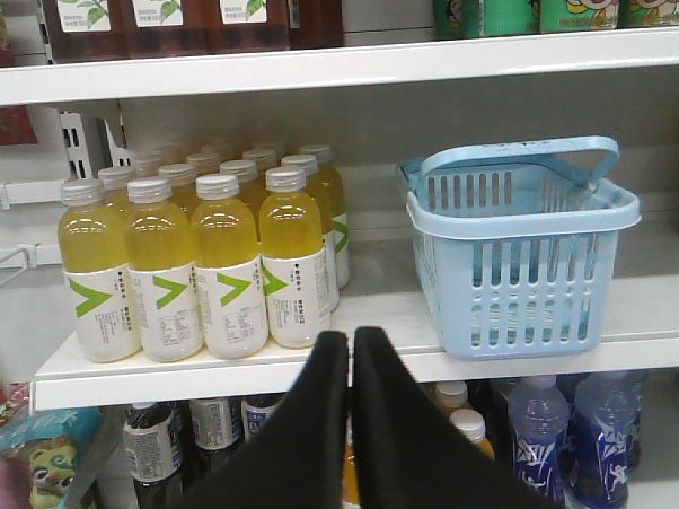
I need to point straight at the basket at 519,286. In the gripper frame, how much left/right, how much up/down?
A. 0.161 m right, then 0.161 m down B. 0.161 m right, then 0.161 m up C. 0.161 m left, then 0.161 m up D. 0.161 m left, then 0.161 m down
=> A.
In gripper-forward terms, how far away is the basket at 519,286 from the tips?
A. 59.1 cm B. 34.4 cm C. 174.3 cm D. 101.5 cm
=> B.
